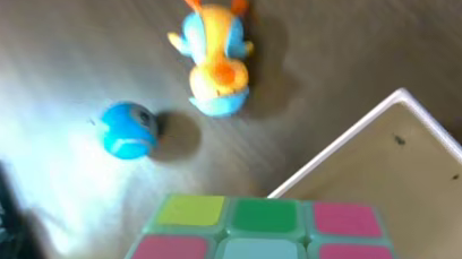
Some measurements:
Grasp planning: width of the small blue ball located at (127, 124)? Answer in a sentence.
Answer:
In reality, the small blue ball located at (127, 124) is 2.2 inches wide.
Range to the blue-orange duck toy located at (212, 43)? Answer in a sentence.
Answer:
The range from the camera to the blue-orange duck toy located at (212, 43) is 13.0 inches.
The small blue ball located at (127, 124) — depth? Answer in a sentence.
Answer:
The distance between the lens and the small blue ball located at (127, 124) is 14.5 inches.
